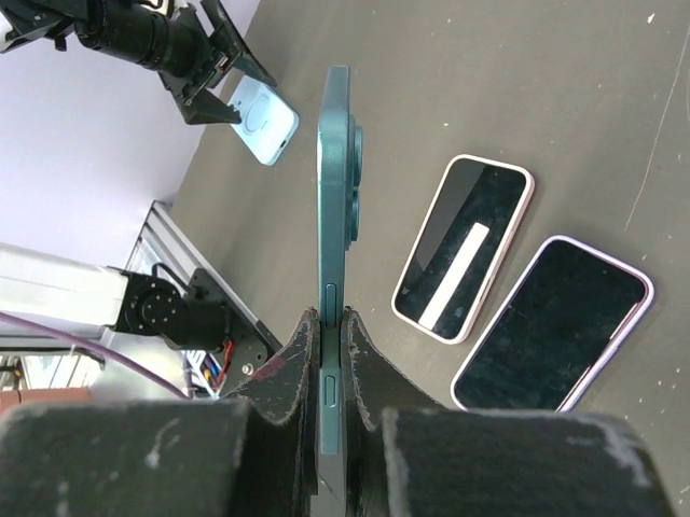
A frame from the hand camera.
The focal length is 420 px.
Tell me which of the surface at column 278, row 337 and the surface at column 176, row 268 sits nearer to the lens.
A: the surface at column 176, row 268 B: the surface at column 278, row 337
=> B
is the camera less than 60 cm away from the surface at column 11, row 281
A: No B: Yes
=> B
In terms of distance to the camera, which is greater: the surface at column 148, row 237 or the surface at column 478, row 318?
A: the surface at column 148, row 237 B: the surface at column 478, row 318
=> A
From this vantage point, how far off is the surface at column 24, row 265?
A: 18 cm B: 36 cm C: 9 cm
=> B
Checking: how far is the surface at column 32, row 23 from my camera right now?
A: 35 cm B: 20 cm
=> A
